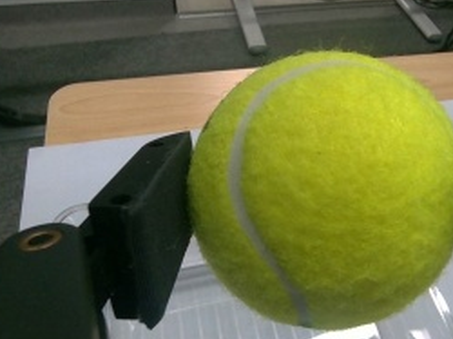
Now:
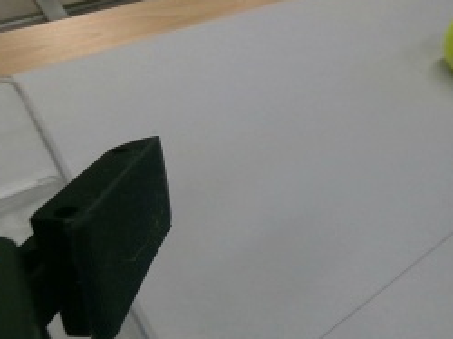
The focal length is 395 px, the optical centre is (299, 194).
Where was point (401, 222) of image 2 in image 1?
out of view
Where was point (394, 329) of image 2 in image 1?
out of view
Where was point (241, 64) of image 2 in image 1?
out of view
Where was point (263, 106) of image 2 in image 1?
out of view
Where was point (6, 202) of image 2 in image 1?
hidden
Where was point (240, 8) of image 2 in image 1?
out of view
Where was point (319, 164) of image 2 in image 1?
out of view
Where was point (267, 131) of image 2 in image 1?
out of view
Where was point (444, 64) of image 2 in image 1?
out of view
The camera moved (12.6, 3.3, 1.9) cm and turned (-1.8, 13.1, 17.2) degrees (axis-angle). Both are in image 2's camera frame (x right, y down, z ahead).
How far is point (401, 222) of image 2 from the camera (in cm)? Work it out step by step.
In image 1: out of view, so can't triangulate
Depth by eye ≈ 26.3 cm
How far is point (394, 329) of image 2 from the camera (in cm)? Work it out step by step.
In image 1: out of view, so can't triangulate
Depth by eye ≈ 21.8 cm
